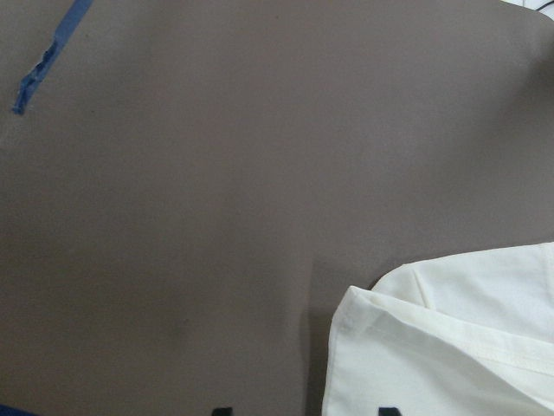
When you look at this picture and think about how far things are from the camera, which would you say is nearer, the point at (413, 148) or the point at (10, 195)?
The point at (10, 195).
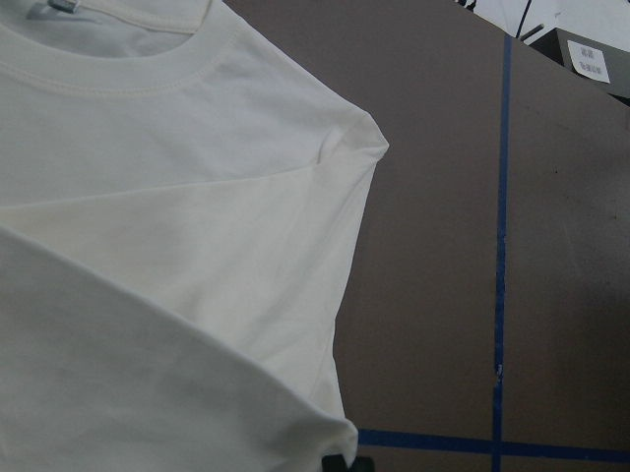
When you look at this picture and think about how far things are from the camera, which would you say is nearer, the point at (461, 138) or the point at (384, 332)?
The point at (384, 332).
